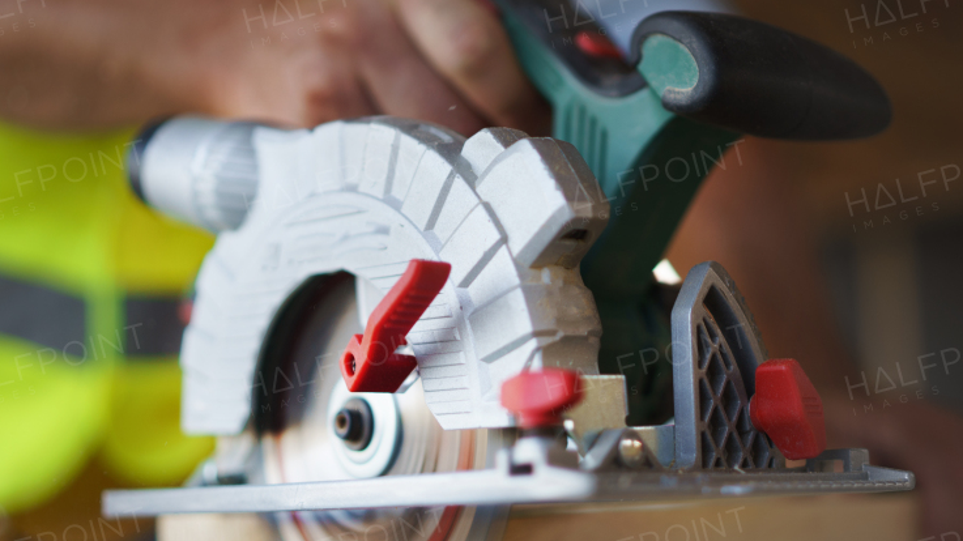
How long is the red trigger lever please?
4.8 centimeters

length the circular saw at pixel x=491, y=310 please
30.1 centimeters

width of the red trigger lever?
2.1 centimeters

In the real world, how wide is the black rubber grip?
3.5 centimeters

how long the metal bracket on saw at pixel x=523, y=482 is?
24.9 centimeters

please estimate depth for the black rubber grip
49.8 centimeters

